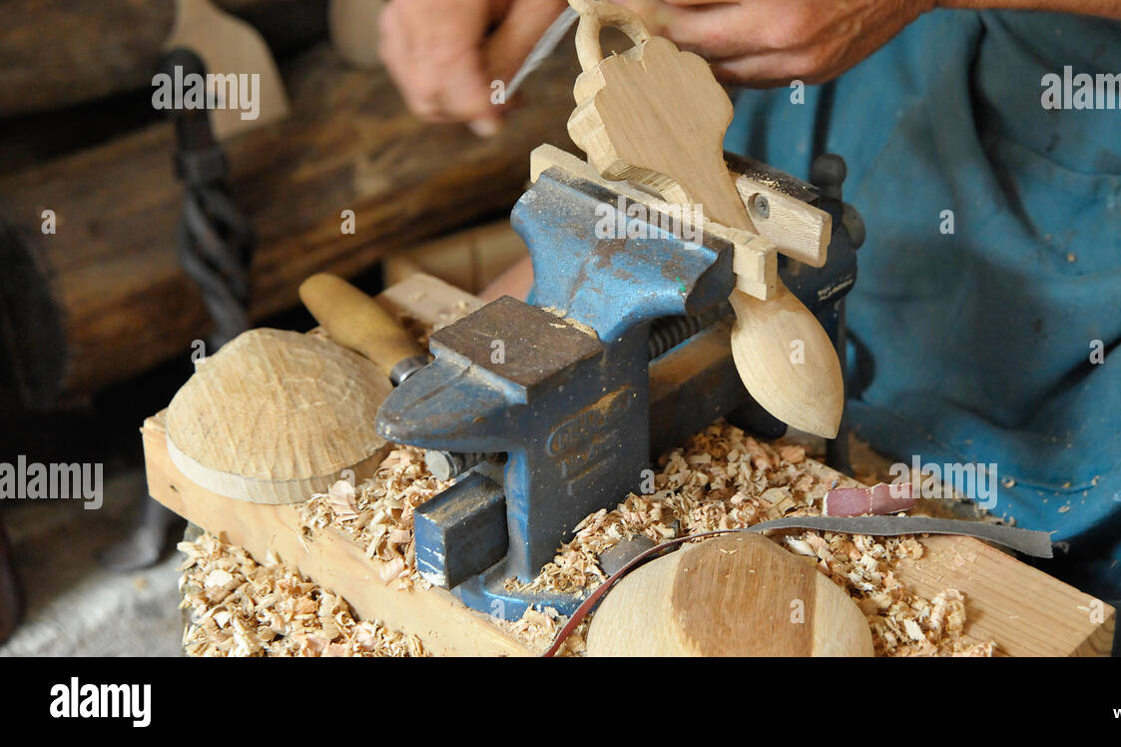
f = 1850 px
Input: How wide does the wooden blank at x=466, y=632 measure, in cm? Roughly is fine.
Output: 17
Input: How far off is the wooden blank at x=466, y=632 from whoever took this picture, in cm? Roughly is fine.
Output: 87
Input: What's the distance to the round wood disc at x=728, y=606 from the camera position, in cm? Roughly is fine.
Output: 82
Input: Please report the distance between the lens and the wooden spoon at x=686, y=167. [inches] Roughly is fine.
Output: 34
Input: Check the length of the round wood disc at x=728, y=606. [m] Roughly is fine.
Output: 0.12
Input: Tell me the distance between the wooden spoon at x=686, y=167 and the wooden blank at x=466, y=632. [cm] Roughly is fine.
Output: 24
